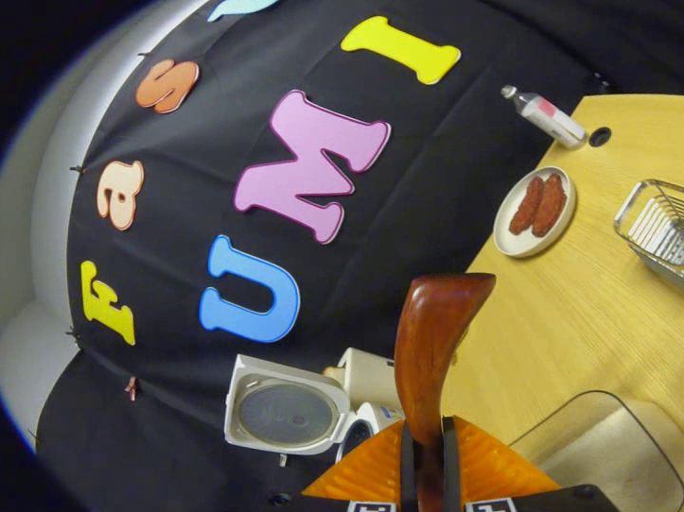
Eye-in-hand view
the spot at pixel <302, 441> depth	54.2 cm
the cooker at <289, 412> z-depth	52.1 cm
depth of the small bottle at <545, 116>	39.8 cm
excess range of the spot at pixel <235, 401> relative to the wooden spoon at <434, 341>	39.0 cm
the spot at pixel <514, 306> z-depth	45.4 cm
